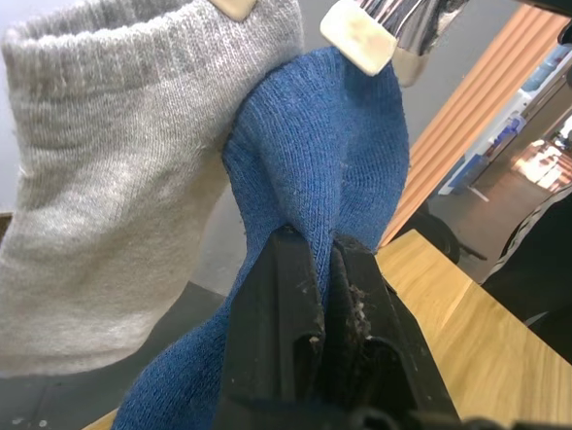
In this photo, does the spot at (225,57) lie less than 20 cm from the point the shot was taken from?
yes
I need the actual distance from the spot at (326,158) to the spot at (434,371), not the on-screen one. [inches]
2.0 in
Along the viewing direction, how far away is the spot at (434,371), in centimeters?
6.6 cm
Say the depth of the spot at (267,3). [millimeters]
93 mm
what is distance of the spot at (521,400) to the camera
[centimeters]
38.7 cm
